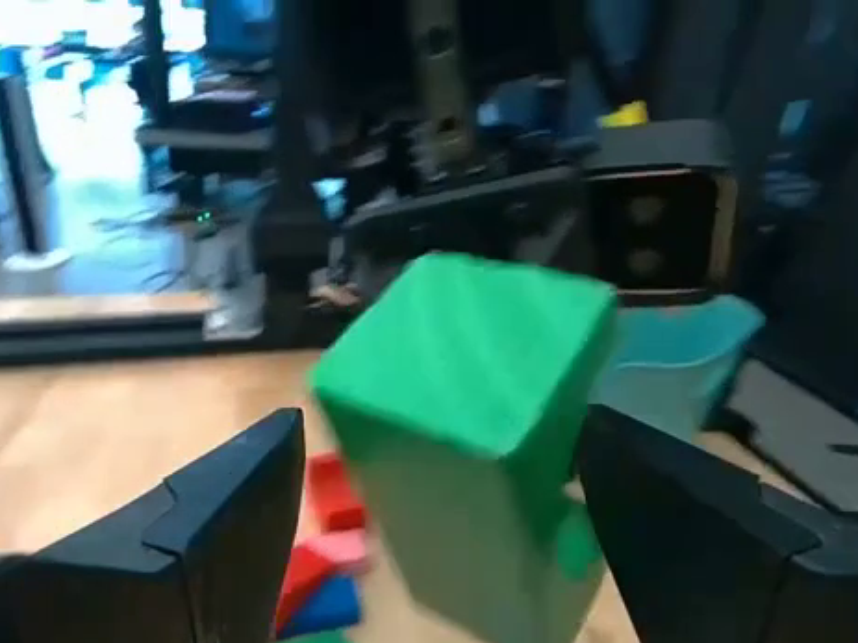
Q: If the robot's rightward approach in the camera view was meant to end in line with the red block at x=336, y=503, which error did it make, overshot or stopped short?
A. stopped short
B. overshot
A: B
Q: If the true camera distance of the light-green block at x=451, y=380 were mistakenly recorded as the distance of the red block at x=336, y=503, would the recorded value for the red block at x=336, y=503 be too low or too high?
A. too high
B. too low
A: B
